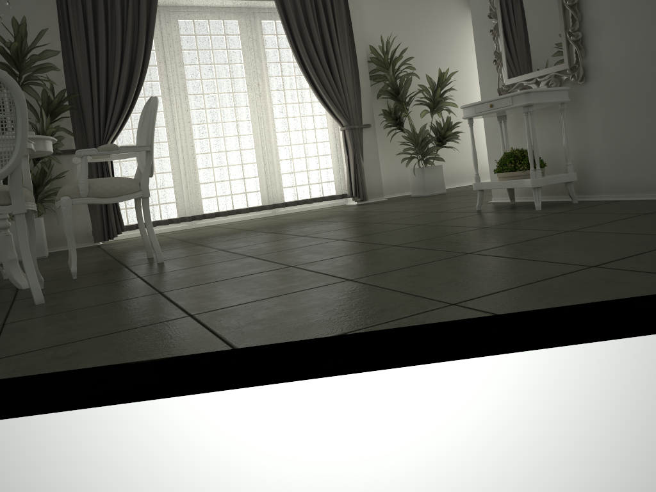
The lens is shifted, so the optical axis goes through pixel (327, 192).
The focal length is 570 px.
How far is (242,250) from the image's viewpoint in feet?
11.8

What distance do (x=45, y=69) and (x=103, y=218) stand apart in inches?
59.3

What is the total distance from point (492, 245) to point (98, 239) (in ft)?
13.7

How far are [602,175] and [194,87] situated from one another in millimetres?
4115

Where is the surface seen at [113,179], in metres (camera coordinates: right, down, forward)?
(-1.30, -0.08, 3.44)

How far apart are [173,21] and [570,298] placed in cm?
546

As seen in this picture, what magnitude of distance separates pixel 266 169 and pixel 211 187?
66 centimetres

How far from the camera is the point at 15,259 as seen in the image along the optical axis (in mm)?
3172

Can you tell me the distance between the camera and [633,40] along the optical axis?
141 inches

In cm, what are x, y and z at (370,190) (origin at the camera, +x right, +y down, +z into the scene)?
(54, -2, 712)

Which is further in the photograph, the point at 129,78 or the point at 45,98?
the point at 129,78

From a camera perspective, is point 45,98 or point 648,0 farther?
point 45,98

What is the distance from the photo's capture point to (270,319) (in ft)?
5.61

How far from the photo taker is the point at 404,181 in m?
7.71

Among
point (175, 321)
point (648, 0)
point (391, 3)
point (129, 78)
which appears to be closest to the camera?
point (175, 321)

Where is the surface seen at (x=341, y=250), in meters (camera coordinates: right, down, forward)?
(0.07, 0.31, 3.04)

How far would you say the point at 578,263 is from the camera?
195 cm

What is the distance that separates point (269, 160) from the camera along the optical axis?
21.4 ft

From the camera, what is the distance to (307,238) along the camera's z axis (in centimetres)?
382

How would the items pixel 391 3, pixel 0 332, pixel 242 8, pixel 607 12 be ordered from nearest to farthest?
pixel 0 332 < pixel 607 12 < pixel 242 8 < pixel 391 3

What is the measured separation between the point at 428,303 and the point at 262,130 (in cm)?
496

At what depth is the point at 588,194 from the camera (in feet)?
13.2
